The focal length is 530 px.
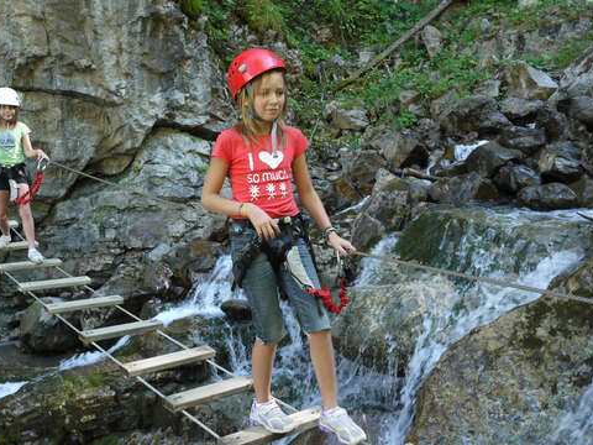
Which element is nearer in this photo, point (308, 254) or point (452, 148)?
point (308, 254)

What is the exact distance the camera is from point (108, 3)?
6891 mm

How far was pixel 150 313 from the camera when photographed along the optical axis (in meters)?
6.12

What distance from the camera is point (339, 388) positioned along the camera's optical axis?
199 inches

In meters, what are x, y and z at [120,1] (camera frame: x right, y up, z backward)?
(-2.37, 2.97, -6.96)

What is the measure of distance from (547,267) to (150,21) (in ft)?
19.3

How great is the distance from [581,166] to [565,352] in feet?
10.8

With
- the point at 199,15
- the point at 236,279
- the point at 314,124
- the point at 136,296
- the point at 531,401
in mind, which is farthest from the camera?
the point at 314,124

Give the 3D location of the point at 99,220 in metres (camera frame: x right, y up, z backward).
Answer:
(-2.83, 0.03, -7.39)

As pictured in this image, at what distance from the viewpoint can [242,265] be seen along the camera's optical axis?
2329 mm

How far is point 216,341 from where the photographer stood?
577cm

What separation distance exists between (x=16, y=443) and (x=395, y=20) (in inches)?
477

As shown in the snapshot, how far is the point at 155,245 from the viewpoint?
746 cm

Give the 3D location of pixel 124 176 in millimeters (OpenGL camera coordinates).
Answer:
(-2543, 683, -7618)

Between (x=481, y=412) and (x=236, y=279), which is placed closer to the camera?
(x=236, y=279)

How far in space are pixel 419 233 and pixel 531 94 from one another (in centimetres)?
396

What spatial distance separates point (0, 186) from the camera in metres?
4.96

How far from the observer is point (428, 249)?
20.1 ft

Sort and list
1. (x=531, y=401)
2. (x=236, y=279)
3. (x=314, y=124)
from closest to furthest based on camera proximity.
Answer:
(x=236, y=279) → (x=531, y=401) → (x=314, y=124)

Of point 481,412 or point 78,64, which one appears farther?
point 78,64

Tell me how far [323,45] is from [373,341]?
907cm

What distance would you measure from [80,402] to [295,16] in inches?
396

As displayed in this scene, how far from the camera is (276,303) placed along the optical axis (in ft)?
7.95
